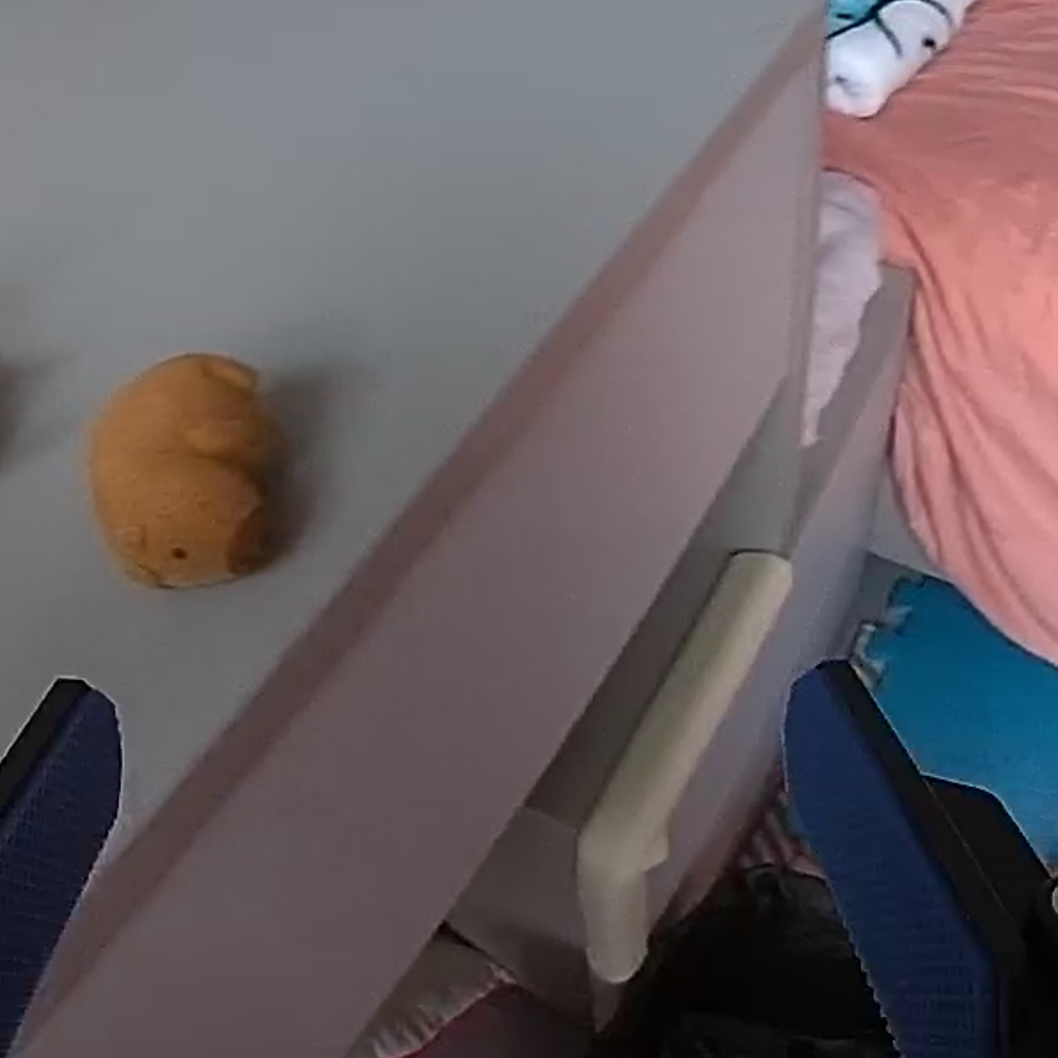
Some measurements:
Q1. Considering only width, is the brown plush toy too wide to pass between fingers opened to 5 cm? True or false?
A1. False.

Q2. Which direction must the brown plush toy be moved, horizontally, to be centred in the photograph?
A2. right

